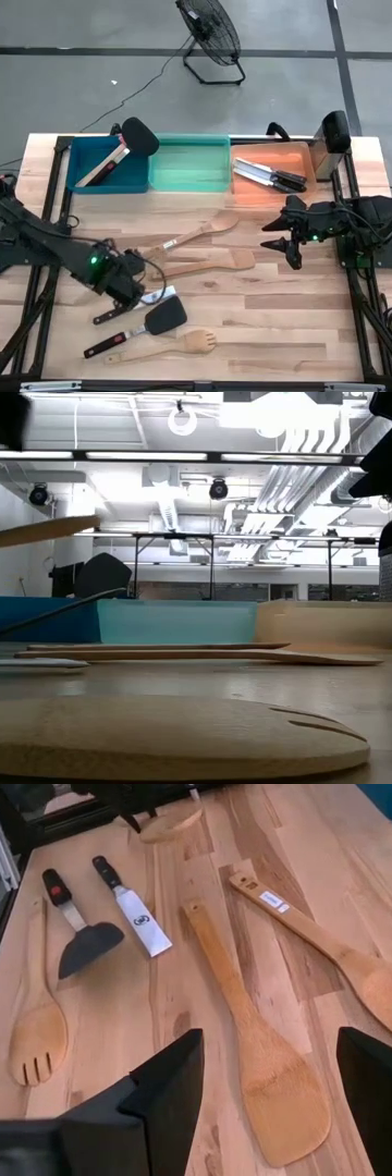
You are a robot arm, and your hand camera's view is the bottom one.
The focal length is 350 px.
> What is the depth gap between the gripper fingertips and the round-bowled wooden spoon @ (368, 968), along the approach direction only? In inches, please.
7.9 inches forward.
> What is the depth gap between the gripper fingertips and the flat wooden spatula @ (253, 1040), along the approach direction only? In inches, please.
6.8 inches forward.
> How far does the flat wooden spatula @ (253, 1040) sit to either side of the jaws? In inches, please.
Just about 0.1 inches to the left.
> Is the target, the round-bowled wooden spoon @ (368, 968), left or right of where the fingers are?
From what I can see, right.
